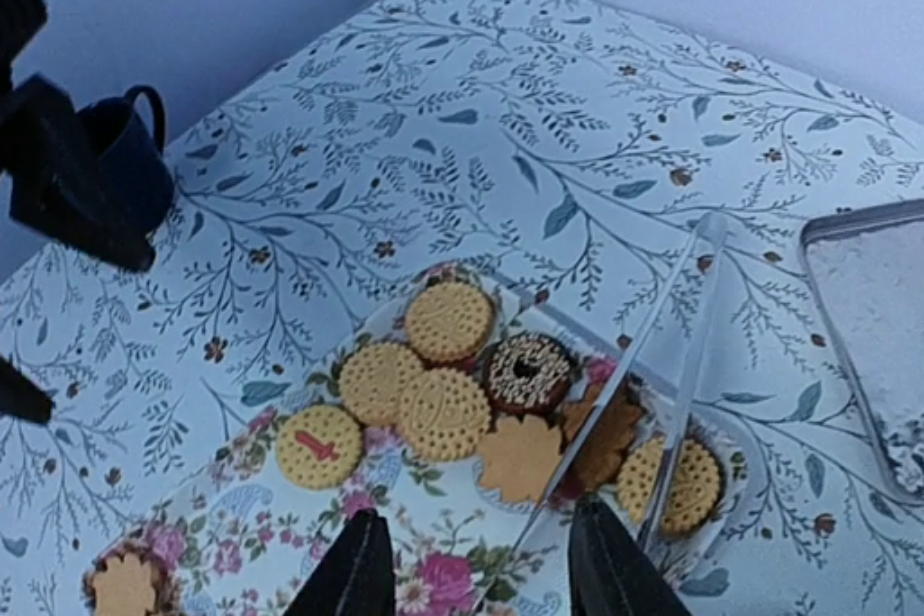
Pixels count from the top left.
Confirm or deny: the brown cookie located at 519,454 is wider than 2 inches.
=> no
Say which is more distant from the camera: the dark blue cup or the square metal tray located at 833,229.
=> the dark blue cup
